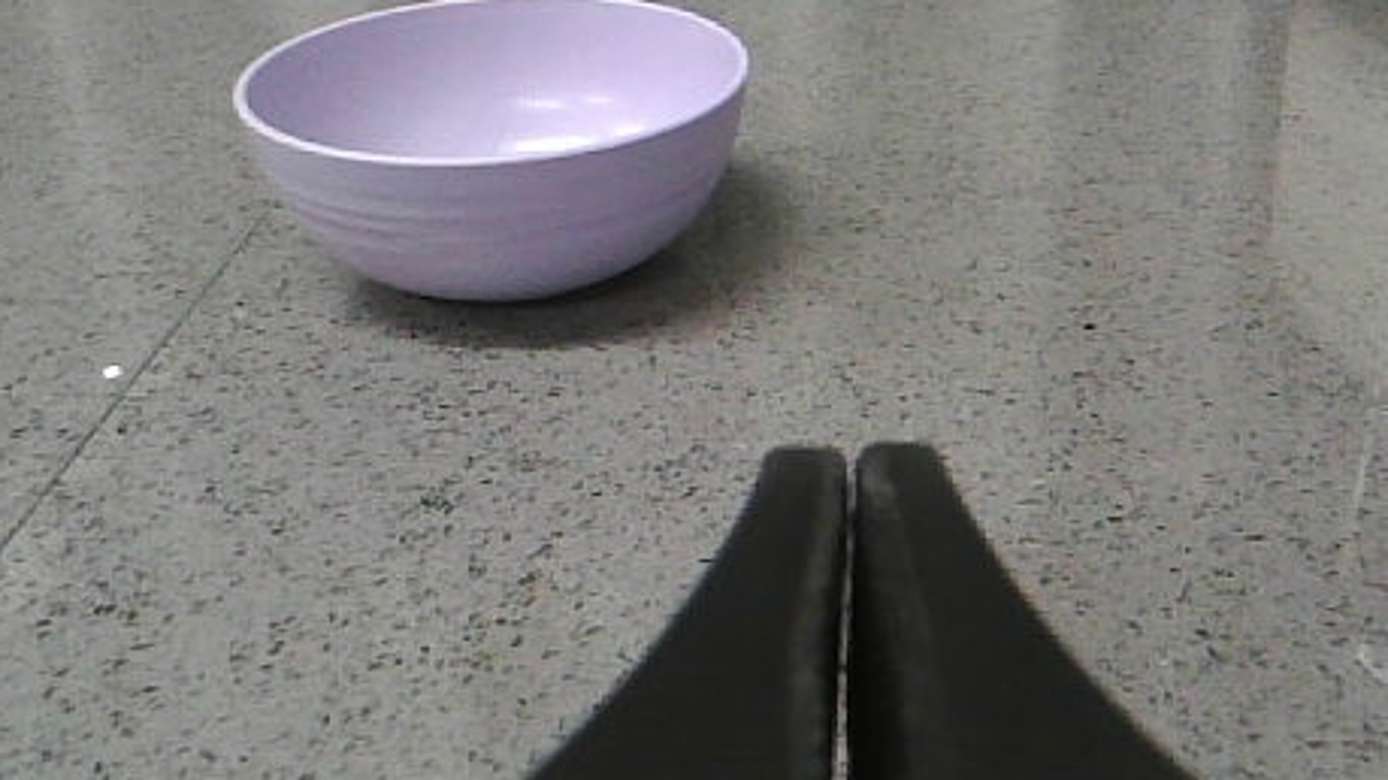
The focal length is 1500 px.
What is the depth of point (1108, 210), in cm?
45.9
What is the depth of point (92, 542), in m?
0.310
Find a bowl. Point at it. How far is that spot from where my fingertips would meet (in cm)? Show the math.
Where the fingertips would meet: pixel (856, 559), depth ~ 12.0 cm
Bowl: pixel (536, 182), depth ~ 35.0 cm
Ahead = object depth - fingertip depth = 35.0 - 12.0 = 23.0 cm
Right of the fingertips ~ -7.4 cm
Down from the fingertips ~ -3.0 cm
Straight-line distance = sqrt(ahead**2 + right**2 + down**2) = sqrt(23.0**2 + (-7.4)**2 + (-3.0)**2) = 24.3 cm
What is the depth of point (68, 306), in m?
0.402
